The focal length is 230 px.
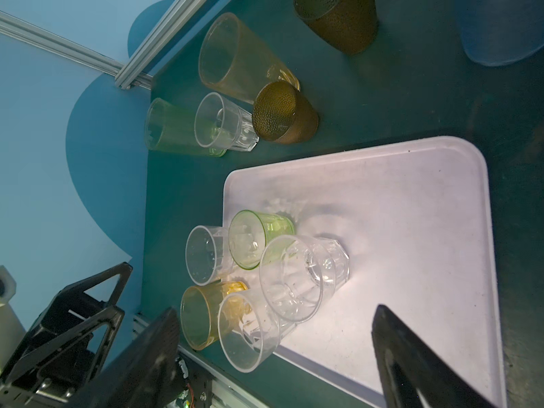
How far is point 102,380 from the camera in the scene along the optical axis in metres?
0.063

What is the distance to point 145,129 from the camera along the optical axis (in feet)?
1.308

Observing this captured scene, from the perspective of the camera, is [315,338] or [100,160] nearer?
[315,338]

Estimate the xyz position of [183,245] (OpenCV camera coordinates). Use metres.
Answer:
(-0.218, 0.093, 0.563)

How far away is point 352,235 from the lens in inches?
11.53

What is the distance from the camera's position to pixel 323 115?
0.328m

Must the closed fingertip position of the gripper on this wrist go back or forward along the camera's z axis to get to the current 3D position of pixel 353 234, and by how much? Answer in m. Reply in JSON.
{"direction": "forward", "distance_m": 0.195}

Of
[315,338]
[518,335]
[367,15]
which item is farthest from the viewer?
[315,338]

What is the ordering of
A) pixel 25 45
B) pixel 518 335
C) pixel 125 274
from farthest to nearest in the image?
1. pixel 25 45
2. pixel 125 274
3. pixel 518 335

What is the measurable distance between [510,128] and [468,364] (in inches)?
8.07

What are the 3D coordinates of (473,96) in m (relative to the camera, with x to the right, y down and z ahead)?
(0.197, -0.099, 0.222)

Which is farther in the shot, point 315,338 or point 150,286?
point 150,286

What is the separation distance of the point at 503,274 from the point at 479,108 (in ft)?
0.472

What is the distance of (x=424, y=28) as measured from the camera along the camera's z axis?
0.250 metres

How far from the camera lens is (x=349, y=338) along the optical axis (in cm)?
29.3

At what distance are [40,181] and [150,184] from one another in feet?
0.823

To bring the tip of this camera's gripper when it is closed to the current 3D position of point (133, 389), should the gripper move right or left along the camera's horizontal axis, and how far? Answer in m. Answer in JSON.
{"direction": "left", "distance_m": 0.041}

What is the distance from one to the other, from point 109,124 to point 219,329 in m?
0.673

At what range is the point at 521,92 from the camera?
20.1 centimetres

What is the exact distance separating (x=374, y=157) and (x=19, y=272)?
0.813m

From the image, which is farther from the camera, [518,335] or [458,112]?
[458,112]

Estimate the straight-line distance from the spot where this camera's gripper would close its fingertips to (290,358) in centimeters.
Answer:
29.4

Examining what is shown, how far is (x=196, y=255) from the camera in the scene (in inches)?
15.05

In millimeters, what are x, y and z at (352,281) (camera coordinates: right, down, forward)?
(101, 89, 292)

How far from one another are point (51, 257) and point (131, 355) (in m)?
0.748

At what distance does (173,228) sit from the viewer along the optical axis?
0.596m

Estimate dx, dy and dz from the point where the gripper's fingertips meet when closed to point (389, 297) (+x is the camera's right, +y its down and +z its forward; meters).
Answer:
(0.133, 0.051, 0.167)
